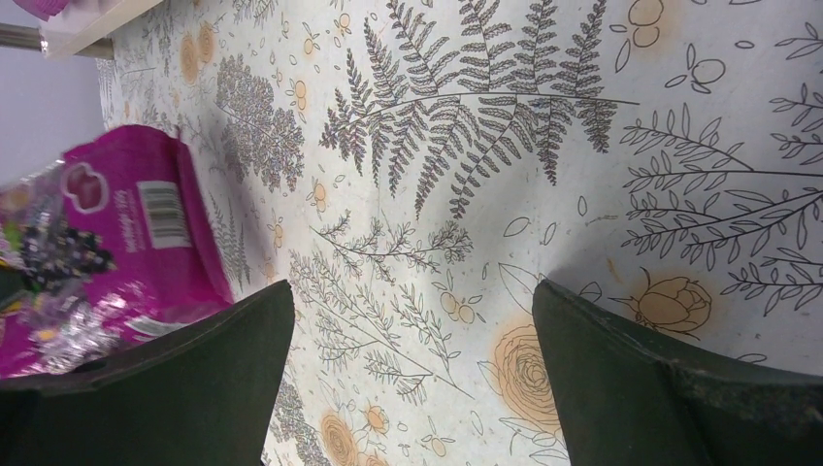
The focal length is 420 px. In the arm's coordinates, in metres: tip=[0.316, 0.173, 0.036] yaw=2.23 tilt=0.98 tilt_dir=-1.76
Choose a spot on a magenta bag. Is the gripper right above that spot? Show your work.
Magenta bag: at (110, 248)
Spot straight below the gripper: (471, 270)
Gap right in the picture ≈ -0.204 m
Gap up in the picture ≈ -0.007 m, after correcting for the viewing angle (in raw pixels, the point is above the landing spot)
Picture right, in the arm's axes = (cos(yaw), sin(yaw)) = (cos(2.23), sin(2.23)) = (-0.612, 0.790)
Picture up, in the arm's axes = (-sin(yaw), cos(yaw)) = (-0.790, -0.612)
Move = gap right * picture right + gap up * picture up = -0.204 * (-0.612, 0.790) + (-0.007) * (-0.790, -0.612) = (0.130, -0.157) m
New position = tip + move = (0.316, 0.173) + (0.130, -0.157) = (0.446, 0.016) m
Length of the move = sqrt(0.130^2 + (-0.157)^2) = 0.204 m
Lined up (within 0.02 m)? 0.204 >= 0.02, so no
